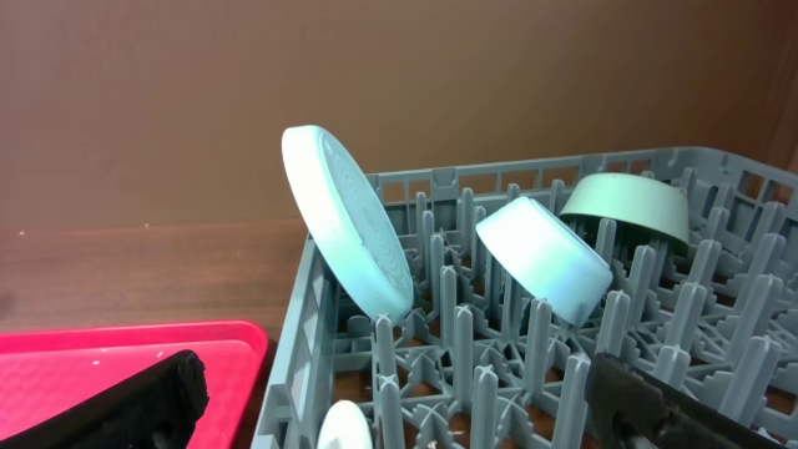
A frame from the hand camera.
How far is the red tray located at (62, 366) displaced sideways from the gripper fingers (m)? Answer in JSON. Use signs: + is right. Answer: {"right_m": -0.31}
